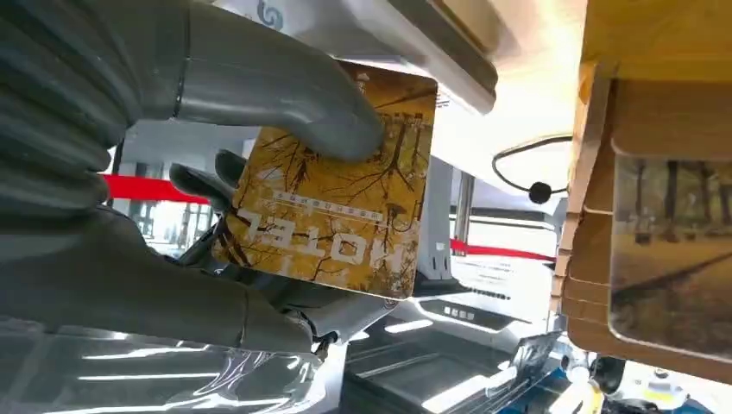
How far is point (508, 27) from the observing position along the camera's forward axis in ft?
0.529

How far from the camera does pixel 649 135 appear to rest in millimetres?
90

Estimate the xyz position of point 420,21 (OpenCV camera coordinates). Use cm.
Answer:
(2.0, -6.9, 13.5)

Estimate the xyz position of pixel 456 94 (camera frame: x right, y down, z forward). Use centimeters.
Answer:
(3.9, -5.1, 16.4)

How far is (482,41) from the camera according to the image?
6.94 inches

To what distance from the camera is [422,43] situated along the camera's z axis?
0.459ft

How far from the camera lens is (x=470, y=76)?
0.523ft

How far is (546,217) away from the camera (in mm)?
6950

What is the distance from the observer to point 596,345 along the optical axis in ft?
0.651

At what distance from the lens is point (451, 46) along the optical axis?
14.9cm
